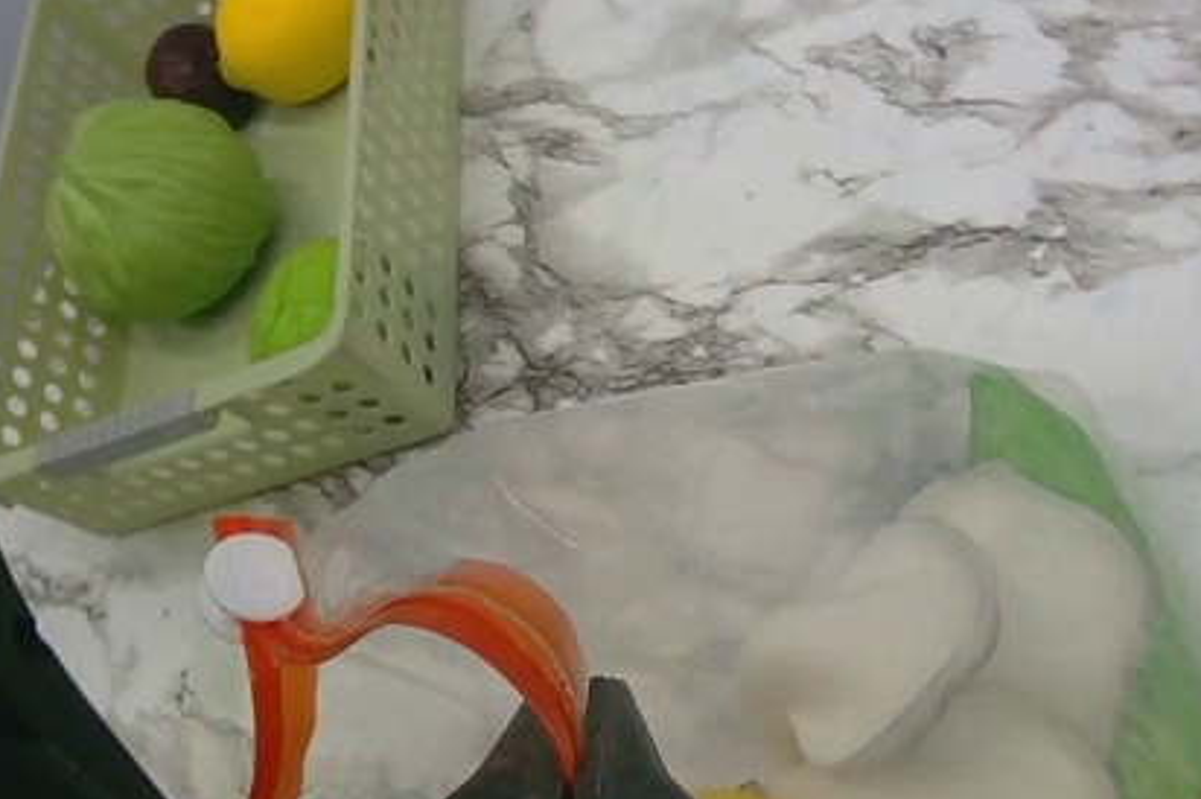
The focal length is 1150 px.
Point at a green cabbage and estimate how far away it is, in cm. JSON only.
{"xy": [161, 202], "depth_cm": 47.6}
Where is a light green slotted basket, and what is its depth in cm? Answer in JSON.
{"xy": [115, 427], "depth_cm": 41.3}
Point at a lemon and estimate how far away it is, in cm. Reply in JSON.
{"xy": [284, 13], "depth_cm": 51.6}
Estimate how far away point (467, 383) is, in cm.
45.9
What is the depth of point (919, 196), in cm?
39.6
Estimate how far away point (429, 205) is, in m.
0.46
